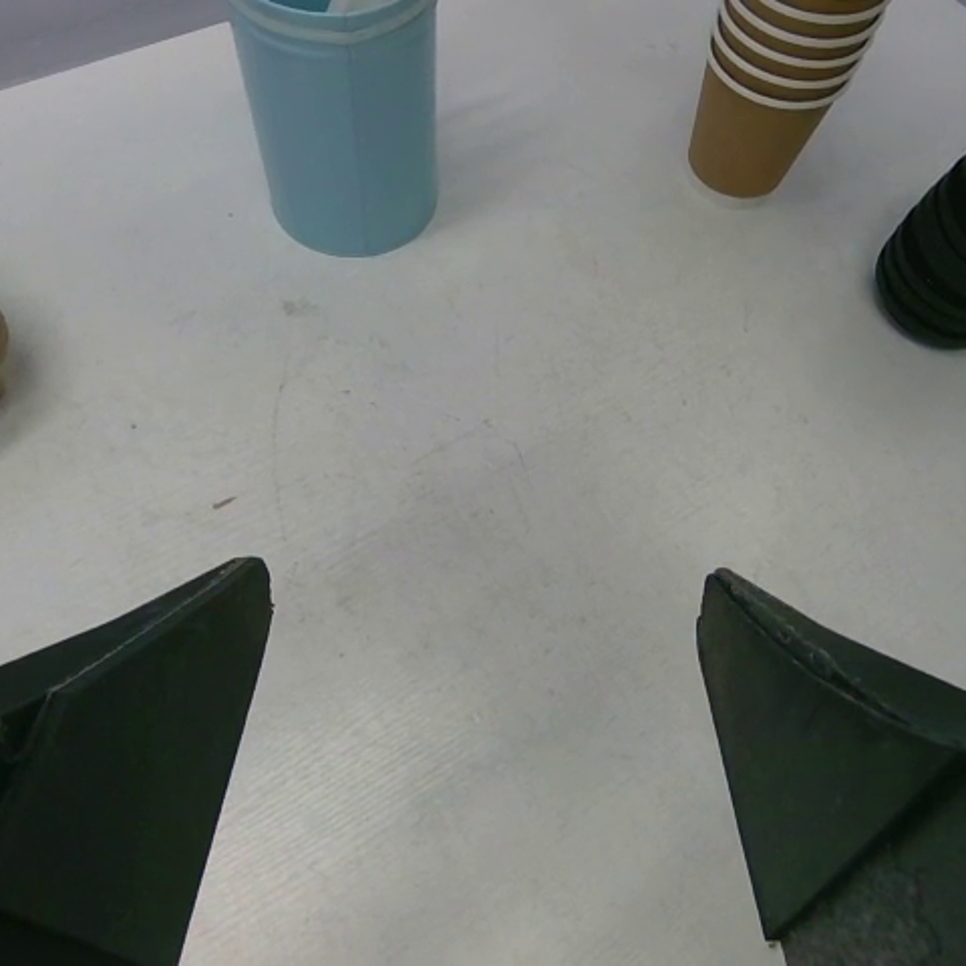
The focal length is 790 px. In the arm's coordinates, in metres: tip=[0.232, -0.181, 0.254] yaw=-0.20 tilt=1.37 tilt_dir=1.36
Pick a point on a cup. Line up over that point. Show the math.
Cup: pixel (339, 85)
Going straight down, the gripper lands at: (451, 771)
Error right in the picture ≈ -0.072 m
Error up in the picture ≈ 0.294 m
Picture right, in the arm's axes = (cos(yaw), sin(yaw)) = (cos(-0.20), sin(-0.20)) = (0.980, -0.199)
Picture up, in the arm's axes = (-sin(yaw), cos(yaw)) = (0.199, 0.980)
Move = error right × picture right + error up × picture up = -0.072 × (0.980, -0.199) + 0.294 × (0.199, 0.980) = (-0.012, 0.302) m
Target = tip + move = (0.232, -0.181) + (-0.012, 0.302) = (0.220, 0.121) m
Length of the move = √((-0.012)² + 0.302²) = 0.302 m
Already lined up (within 0.02 m)? 0.302 ≥ 0.02, so no
